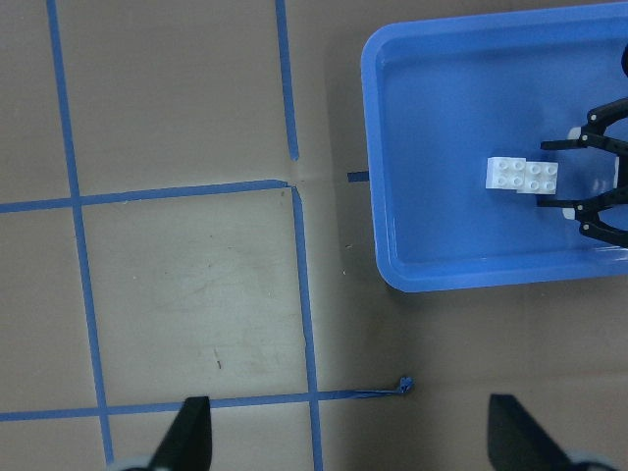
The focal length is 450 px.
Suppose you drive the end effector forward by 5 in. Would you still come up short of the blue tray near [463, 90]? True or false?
true
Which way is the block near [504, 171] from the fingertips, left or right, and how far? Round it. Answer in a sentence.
The lateral offset of the block near [504, 171] from the gripper fingertips is 7 in to the right.
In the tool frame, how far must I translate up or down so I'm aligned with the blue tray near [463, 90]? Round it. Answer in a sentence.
For the arm to point straight at the blue tray near [463, 90], its up/down shift in the tool frame is 7 in up.
